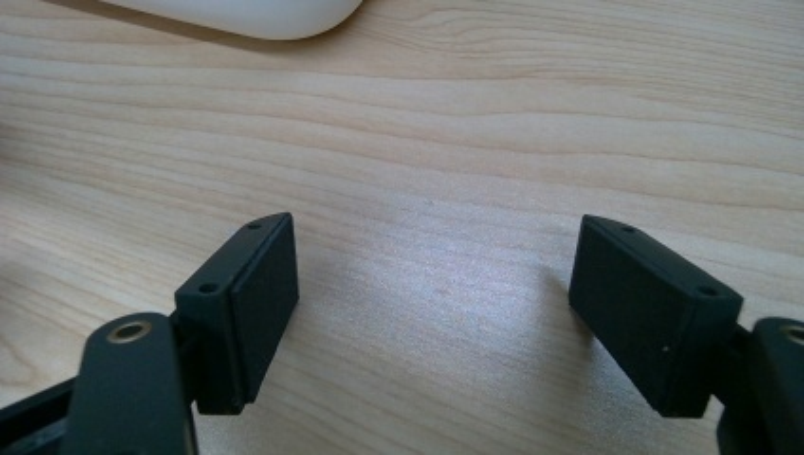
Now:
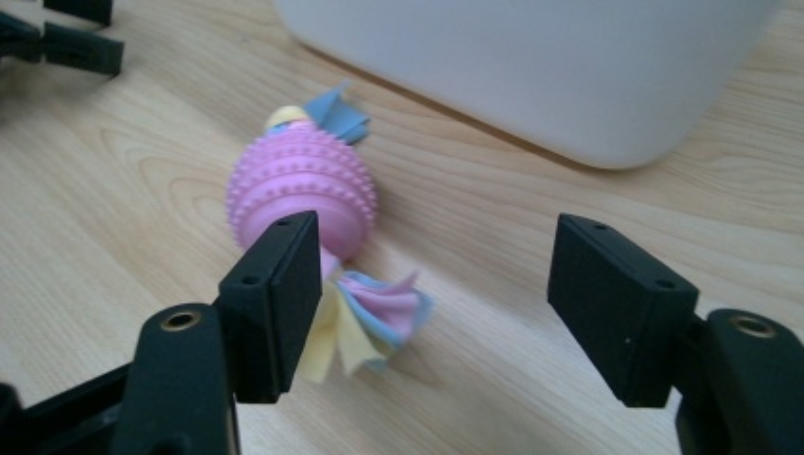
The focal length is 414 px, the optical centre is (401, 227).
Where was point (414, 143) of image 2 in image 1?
[41, 54]
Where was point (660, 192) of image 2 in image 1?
[363, 60]
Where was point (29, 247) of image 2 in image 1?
out of view
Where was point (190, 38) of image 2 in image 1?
out of view
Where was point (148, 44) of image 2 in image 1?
out of view
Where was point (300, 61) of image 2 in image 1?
out of view
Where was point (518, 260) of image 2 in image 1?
[179, 175]
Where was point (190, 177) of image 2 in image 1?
out of view
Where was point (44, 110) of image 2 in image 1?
out of view
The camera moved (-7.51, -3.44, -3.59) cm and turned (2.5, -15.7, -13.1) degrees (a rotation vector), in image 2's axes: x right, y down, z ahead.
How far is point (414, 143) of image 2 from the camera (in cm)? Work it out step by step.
In image 1: (41, 54)
Lens distortion: small
With the camera's turn undone = (41, 54) rotated by (-2.5, 15.7, 13.1) degrees = (244, 47)
Parallax in x = 244 - 414 = -170 px
Pixels from centre = 244 - 401 = -157 px
Depth = (focal length × move right - pixels from centre × move ahead) / parallax = (414 × (-7.51) - (-157) × (-3.59)) / (-170) = (-3109.14 - 563.63) / (-170) = -3672.77 / (-170) = 21.6 cm
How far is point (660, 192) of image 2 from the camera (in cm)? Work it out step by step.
In image 1: (363, 60)
Lens distortion: small
With the camera's turn undone = (363, 60) rotated by (-2.5, 15.7, 13.1) degrees = (514, 86)
Parallax in x = 514 - 660 = -146 px
Pixels from centre = 514 - 401 = 113 px
Depth = (focal length × move right - pixels from centre × move ahead) / parallax = (414 × (-7.51) - 113 × (-3.59)) / (-146) = (-3109.14 - (-405.67)) / (-146) = -2703.47 / (-146) = 18.5 cm
